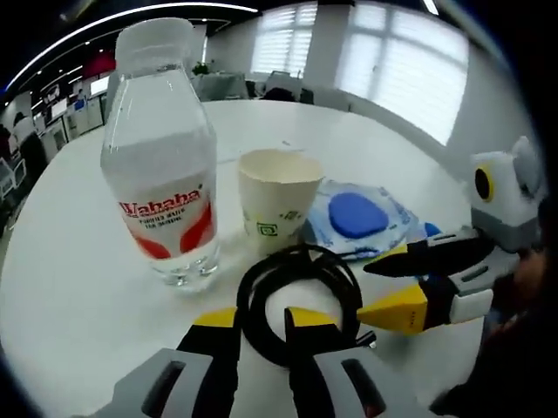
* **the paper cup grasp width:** 58 millimetres.
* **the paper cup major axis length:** 92 millimetres.
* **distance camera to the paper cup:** 129 millimetres.
